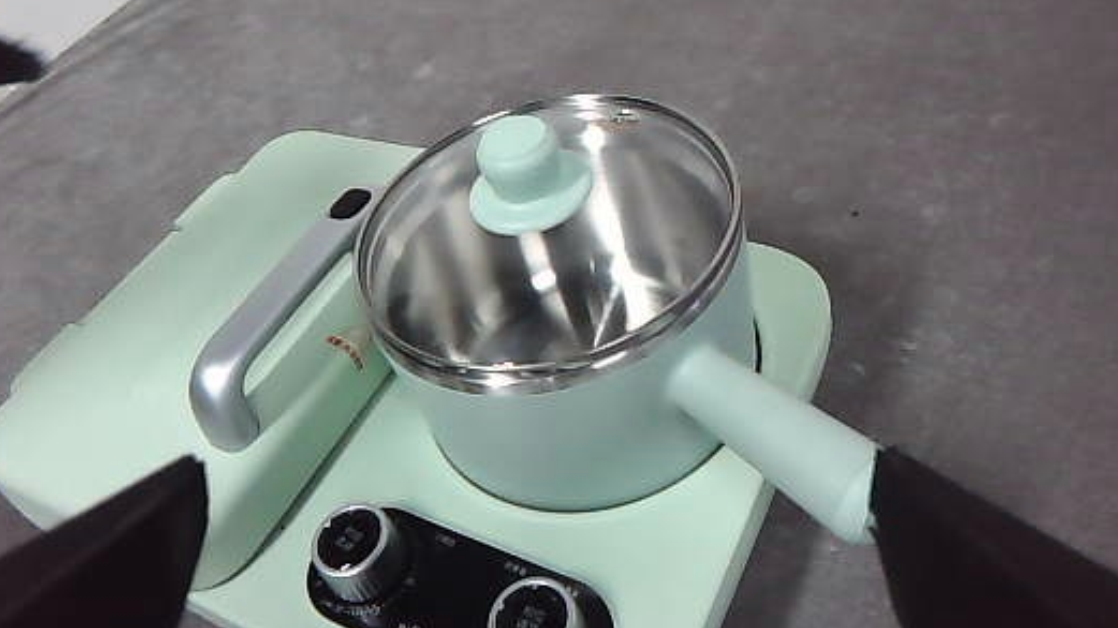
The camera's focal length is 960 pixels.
Give me a length estimate for the lid.
Answer:
Roughly 15.4 cm at its longest.
Work out how far the lid is from the camera's viewpoint.
Answer:
About 36.7 cm from the camera.
